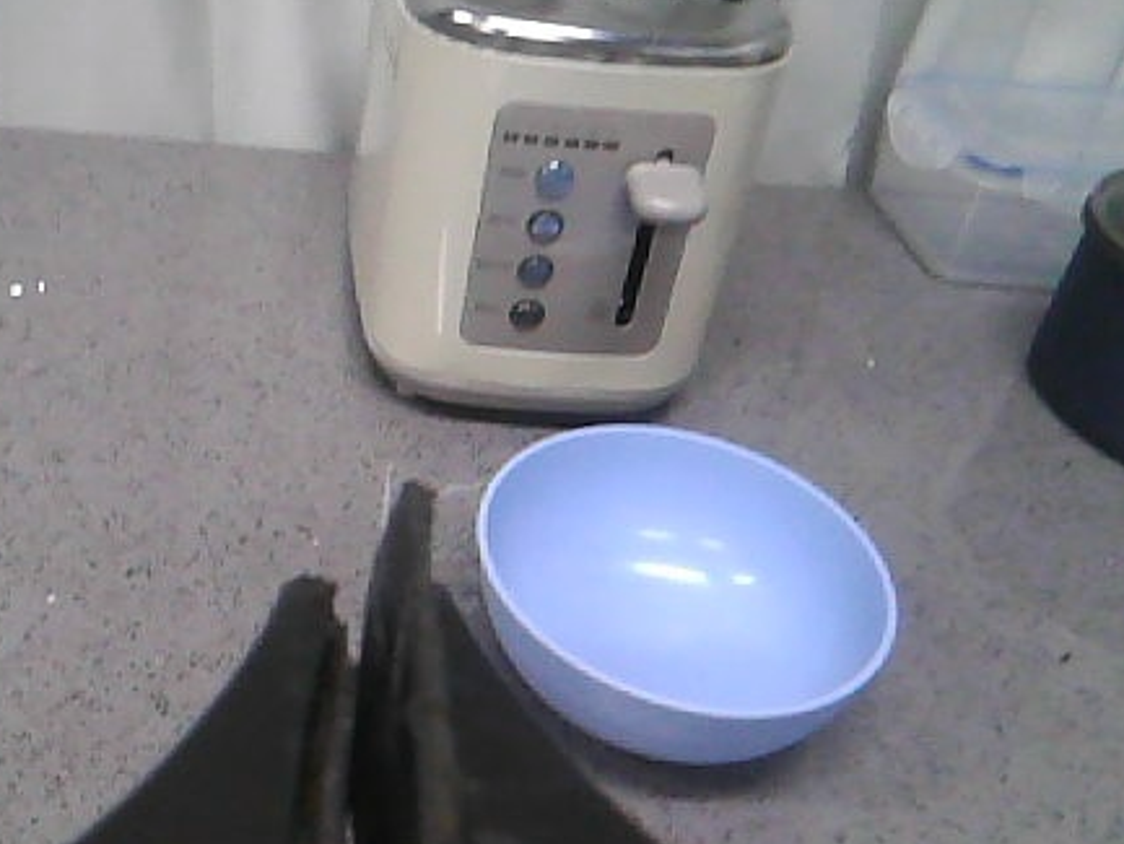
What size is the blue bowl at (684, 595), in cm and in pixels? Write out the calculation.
True size ≈ 13.1 cm
Edges: (486, 594), (894, 594)
Size in the image = 894 − 486 = 408 px
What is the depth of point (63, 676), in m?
0.420
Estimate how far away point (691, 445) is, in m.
0.465
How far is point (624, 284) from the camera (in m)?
0.506
